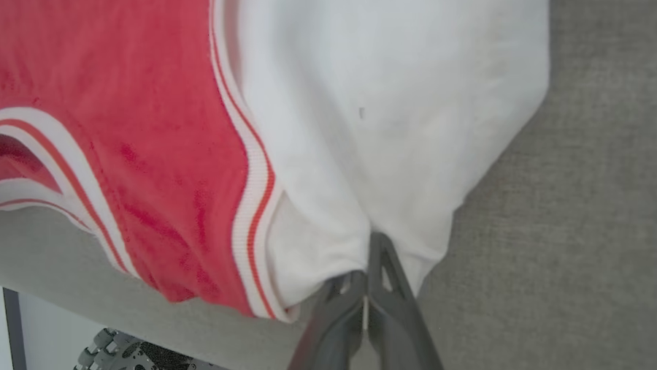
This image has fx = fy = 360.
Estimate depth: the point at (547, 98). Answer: ~91 millimeters
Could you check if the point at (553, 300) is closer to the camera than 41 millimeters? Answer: no
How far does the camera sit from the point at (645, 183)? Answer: ~84 millimeters
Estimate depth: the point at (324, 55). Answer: ~103 millimeters
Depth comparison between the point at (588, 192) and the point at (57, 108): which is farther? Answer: the point at (57, 108)
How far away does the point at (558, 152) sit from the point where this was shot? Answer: ~93 millimeters
